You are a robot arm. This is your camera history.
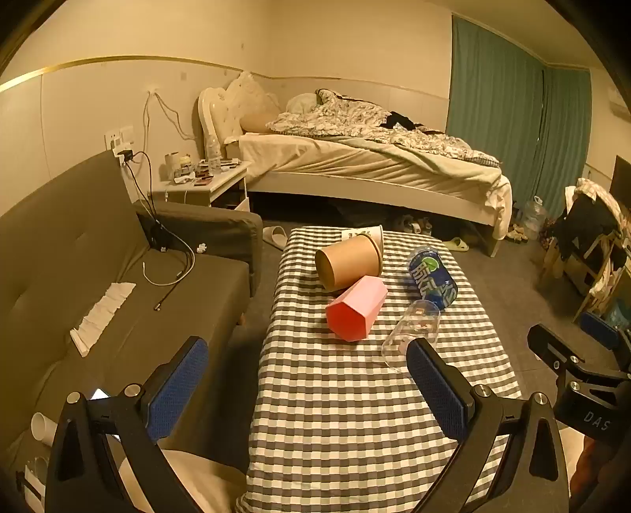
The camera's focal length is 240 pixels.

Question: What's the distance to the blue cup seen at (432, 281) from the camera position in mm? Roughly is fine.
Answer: The camera is 351 mm from the blue cup seen at (432, 281).

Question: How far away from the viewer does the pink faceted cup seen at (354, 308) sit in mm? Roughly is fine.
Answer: Maybe 300 mm.

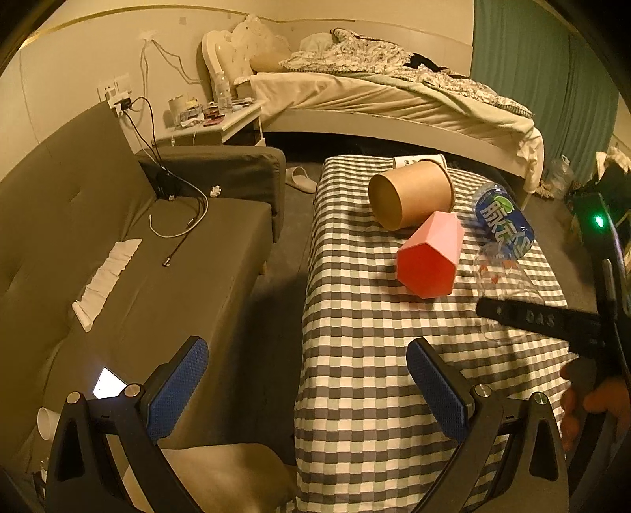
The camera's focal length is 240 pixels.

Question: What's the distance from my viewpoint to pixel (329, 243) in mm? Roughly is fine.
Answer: Depth: 282 mm.

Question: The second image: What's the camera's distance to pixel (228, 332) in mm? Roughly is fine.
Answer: I'd estimate 489 mm.

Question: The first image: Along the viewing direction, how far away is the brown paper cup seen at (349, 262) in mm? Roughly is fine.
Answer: Around 371 mm.

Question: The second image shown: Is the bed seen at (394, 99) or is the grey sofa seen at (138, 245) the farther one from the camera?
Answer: The bed is more distant.

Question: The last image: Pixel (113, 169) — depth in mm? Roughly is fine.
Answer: About 543 mm from the camera.

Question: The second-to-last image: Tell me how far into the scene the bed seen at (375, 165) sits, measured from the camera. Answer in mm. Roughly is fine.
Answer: About 1280 mm from the camera.

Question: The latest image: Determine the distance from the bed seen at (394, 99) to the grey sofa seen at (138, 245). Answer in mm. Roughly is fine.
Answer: Close to 1316 mm.

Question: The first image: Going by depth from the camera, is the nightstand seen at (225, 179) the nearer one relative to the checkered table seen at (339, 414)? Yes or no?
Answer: no

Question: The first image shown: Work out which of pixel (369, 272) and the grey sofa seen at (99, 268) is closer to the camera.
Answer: That's pixel (369, 272).

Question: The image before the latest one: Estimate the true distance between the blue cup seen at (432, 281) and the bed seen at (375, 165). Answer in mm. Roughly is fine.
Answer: About 1136 mm apart.

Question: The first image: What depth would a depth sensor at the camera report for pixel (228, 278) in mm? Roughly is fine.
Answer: About 740 mm from the camera.

